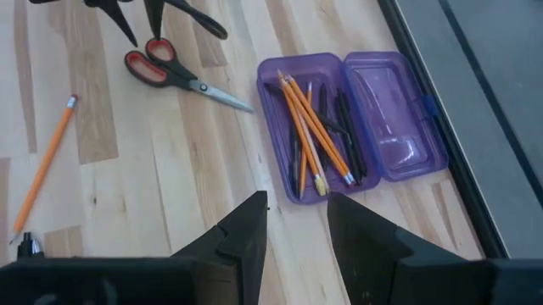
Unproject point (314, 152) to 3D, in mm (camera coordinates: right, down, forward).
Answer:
(61, -3, 395)

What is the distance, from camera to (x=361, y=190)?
0.387m

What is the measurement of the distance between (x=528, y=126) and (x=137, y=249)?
225.9 cm

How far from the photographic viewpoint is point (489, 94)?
1.726 metres

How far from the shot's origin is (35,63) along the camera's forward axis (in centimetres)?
36.7

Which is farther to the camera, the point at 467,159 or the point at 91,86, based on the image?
the point at 467,159

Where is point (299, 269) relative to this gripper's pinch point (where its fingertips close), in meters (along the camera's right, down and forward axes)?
(0.027, 0.134, 0.253)

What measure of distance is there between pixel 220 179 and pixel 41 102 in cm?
25.1

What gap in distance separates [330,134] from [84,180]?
0.339m

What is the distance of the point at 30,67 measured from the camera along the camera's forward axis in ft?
1.197

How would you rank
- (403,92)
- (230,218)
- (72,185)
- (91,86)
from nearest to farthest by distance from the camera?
(230,218), (72,185), (91,86), (403,92)

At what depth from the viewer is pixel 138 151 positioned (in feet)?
1.192

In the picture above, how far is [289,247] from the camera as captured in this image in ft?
1.206

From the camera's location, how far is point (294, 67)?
426 mm

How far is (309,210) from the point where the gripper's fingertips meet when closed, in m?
0.288

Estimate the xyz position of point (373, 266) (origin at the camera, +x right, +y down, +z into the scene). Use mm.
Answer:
(26, 28, 69)

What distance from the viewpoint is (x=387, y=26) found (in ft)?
1.701

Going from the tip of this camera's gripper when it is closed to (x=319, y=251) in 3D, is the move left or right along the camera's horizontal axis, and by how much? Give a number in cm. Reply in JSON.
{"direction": "right", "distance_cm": 5.4}

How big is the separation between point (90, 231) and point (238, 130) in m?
0.223

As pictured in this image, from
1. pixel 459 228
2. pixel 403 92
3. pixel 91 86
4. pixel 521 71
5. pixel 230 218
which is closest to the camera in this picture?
pixel 230 218

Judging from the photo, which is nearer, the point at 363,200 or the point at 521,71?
the point at 363,200

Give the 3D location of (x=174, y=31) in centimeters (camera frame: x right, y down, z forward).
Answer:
(-15.0, -19.0, 42.4)

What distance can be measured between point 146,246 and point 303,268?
200 mm

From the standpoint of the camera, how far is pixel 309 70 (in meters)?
0.440

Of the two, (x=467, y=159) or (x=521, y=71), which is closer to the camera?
(x=467, y=159)

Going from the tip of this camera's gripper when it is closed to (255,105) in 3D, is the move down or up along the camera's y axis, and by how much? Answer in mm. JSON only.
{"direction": "up", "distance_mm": 92}

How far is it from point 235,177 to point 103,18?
0.310 m
